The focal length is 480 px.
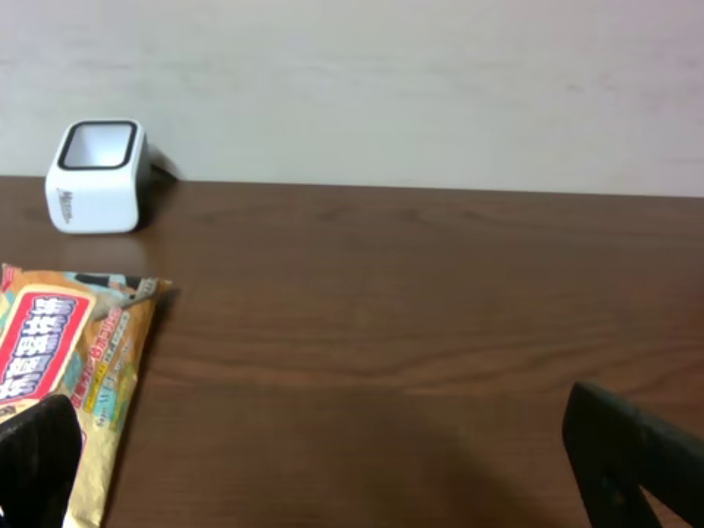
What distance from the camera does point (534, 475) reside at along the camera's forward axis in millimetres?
270

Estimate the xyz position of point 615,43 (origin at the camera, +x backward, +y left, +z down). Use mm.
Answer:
(-540, -286, -241)

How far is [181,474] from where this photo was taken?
0.252 meters

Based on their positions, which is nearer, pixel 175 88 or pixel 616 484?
pixel 616 484

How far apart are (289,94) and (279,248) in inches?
7.92

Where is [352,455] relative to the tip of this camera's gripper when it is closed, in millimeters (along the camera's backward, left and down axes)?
(-177, -8, 74)

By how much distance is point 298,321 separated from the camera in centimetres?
36.9

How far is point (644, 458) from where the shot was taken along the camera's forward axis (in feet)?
0.250

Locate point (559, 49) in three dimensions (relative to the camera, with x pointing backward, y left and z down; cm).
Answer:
(-53.9, -22.7, -23.6)

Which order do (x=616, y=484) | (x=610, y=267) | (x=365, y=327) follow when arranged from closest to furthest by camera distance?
(x=616, y=484) → (x=365, y=327) → (x=610, y=267)

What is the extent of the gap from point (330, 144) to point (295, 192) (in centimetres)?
7.3

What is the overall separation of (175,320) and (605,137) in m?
0.536

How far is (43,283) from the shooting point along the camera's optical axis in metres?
0.298

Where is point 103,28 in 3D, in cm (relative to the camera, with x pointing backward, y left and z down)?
(-50.1, 27.5, -26.1)

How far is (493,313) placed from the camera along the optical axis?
39.5cm

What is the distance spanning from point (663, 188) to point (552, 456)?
0.494 m

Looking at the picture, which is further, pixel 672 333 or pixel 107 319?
pixel 672 333

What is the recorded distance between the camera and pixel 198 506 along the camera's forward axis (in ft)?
0.780

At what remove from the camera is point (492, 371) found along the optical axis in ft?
1.108

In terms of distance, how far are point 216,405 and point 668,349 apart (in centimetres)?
32.8

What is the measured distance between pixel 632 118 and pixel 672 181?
0.108 meters

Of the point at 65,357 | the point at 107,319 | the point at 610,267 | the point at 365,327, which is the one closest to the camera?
the point at 65,357

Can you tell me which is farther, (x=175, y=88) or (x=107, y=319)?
(x=175, y=88)

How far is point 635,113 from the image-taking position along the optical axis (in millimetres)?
580

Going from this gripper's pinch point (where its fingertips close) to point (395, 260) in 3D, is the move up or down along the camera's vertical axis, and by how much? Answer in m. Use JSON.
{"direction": "up", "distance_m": 0.038}

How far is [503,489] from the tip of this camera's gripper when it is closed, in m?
0.207

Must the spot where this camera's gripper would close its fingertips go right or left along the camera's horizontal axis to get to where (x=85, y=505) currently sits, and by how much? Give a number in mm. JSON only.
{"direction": "left", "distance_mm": 124}
